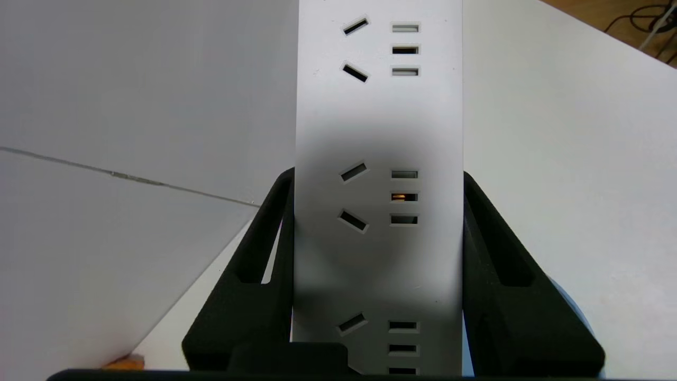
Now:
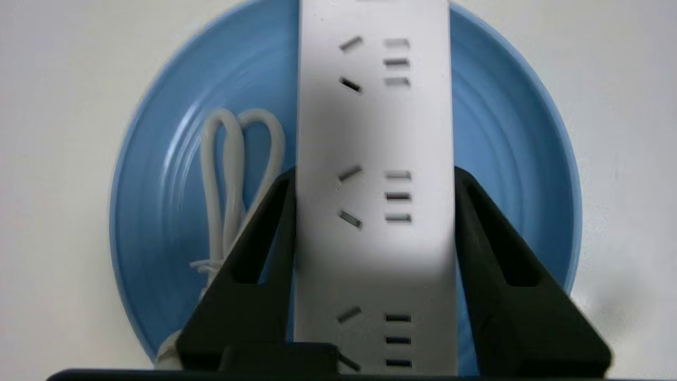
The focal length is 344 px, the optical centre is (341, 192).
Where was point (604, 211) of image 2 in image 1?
[603, 323]
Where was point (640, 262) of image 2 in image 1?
[633, 346]
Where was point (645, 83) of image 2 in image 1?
[595, 253]
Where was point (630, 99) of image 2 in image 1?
[592, 263]
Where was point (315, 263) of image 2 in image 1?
moved
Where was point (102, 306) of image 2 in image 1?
out of view
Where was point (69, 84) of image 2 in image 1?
hidden
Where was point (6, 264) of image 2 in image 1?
out of view
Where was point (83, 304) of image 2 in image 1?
out of view
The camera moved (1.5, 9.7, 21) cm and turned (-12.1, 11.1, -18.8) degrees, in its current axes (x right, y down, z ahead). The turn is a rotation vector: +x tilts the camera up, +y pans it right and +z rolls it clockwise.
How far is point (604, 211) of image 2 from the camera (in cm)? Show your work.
In image 1: (603, 323)
Lens distortion: small
Without the rotation = (603, 323) rotated by (12.1, -11.1, 18.8) degrees = (463, 291)
Shift in x = 463 - 604 = -141 px
Pixels from centre = 463 - 341 = 122 px
Depth = (focal length * move right - pixels from centre * move ahead) / shift = (344 * 1.5 - 122 * 21) / (-141) = (516 - 2562) / (-141) = -2046 / (-141) = 14.5 cm
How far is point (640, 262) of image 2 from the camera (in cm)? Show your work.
In image 1: (633, 346)
Lens distortion: small
Without the rotation = (633, 346) rotated by (12.1, -11.1, 18.8) degrees = (477, 313)
Shift in x = 477 - 640 = -163 px
Pixels from centre = 477 - 341 = 136 px
Depth = (focal length * move right - pixels from centre * move ahead) / shift = (344 * 1.5 - 136 * 21) / (-163) = (516 - 2856) / (-163) = -2340 / (-163) = 14.4 cm
